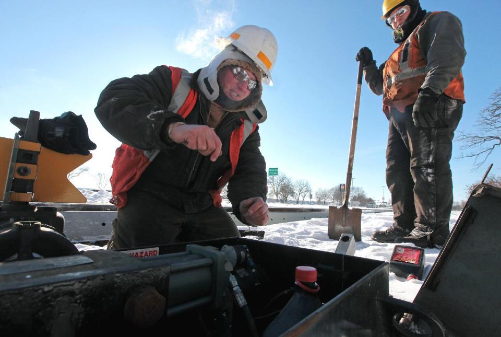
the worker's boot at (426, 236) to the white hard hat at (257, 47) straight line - 1.32 m
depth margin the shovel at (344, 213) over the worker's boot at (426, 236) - 0.59 m
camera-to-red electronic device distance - 1.26 m
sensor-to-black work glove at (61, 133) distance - 0.98 m
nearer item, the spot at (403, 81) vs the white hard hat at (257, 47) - the white hard hat at (257, 47)
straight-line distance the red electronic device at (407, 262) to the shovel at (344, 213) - 1.08 m
